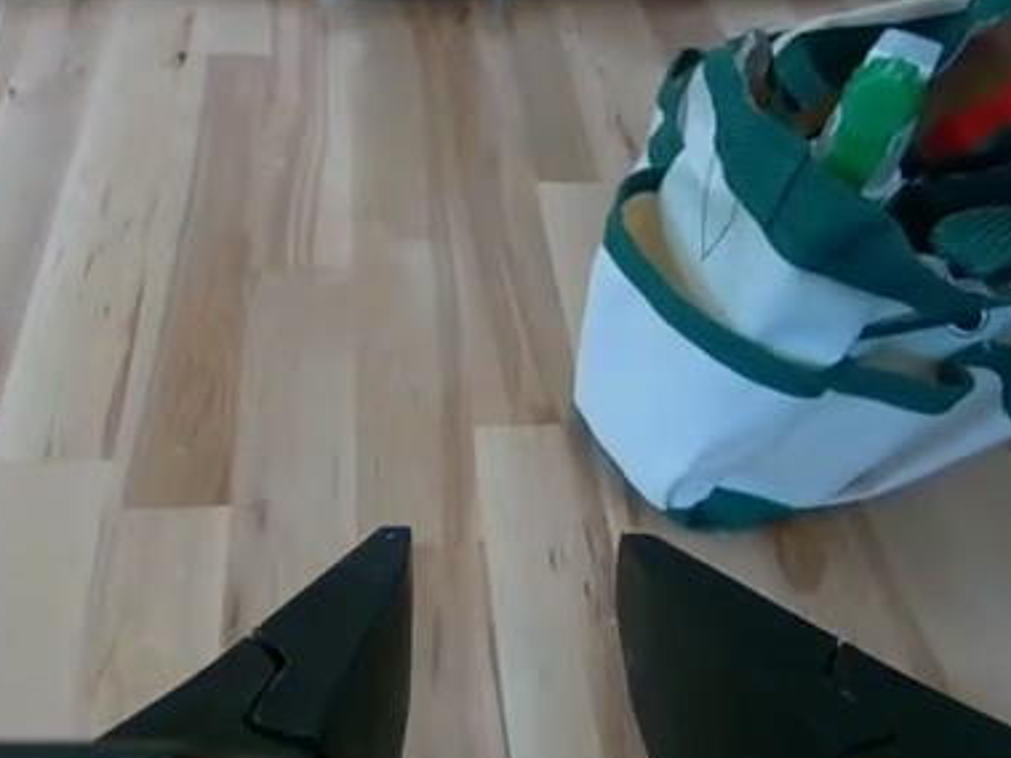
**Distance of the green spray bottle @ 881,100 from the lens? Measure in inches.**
The camera is 7.7in from the green spray bottle @ 881,100.

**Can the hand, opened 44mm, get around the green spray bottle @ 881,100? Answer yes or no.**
Yes

